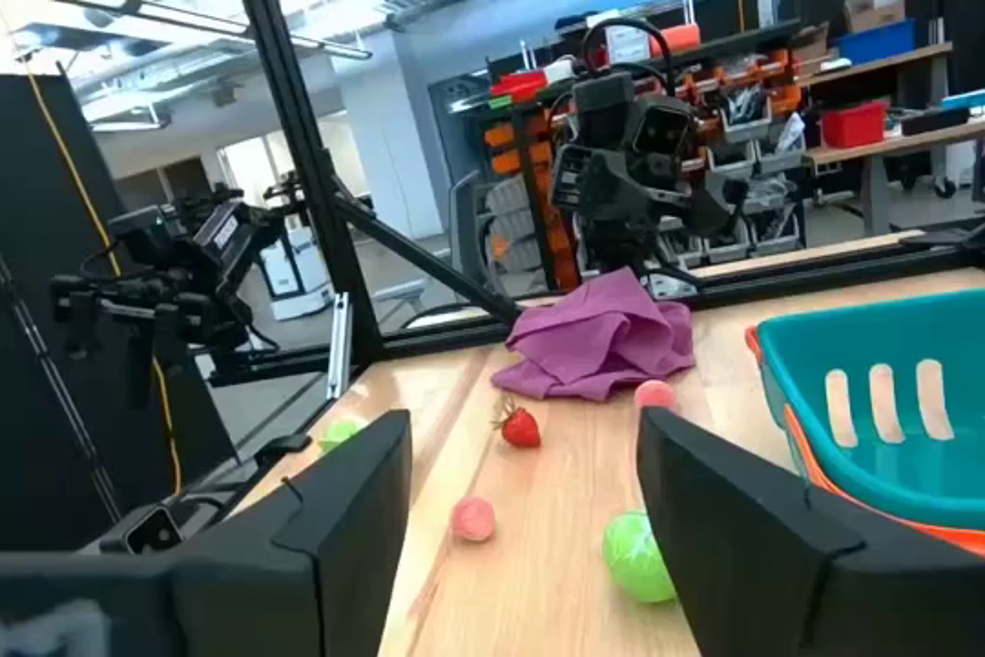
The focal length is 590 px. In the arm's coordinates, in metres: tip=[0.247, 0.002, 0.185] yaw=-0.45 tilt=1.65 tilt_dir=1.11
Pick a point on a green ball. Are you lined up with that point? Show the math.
Green ball: at (637, 552)
Where the gripper would land if lowered straight down: below the image
Offset right in the image ~ 0.041 m
Offset up in the image ~ 0.161 m
Image right, in the arm's axes = (cos(yaw), sin(yaw)) = (cos(-0.45), sin(-0.45)) = (0.900, -0.435)
Image up, in the arm's axes = (-sin(yaw), cos(yaw)) = (0.435, 0.900)
Move = offset right * image right + offset up * image up = 0.041 * (0.900, -0.435) + 0.161 * (0.435, 0.900) = (0.107, 0.127) m
New position = tip + move = (0.247, 0.002) + (0.107, 0.127) = (0.354, 0.129) m
Length of the move = sqrt(0.107**2 + 0.127**2) = 0.166 m
Lined up (within 0.02 m)? 0.166 >= 0.02, so no
